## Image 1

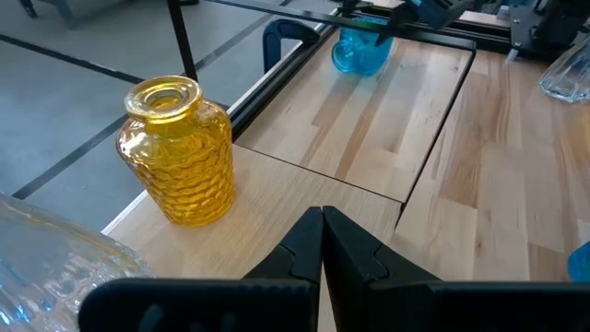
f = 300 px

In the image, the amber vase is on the left.
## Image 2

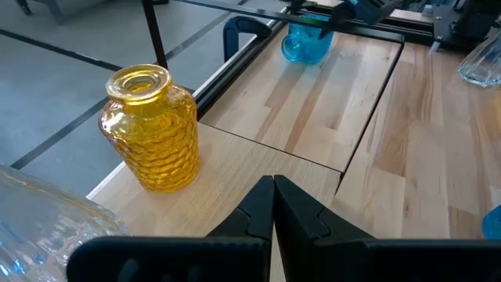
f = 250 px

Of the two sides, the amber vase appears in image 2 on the left.
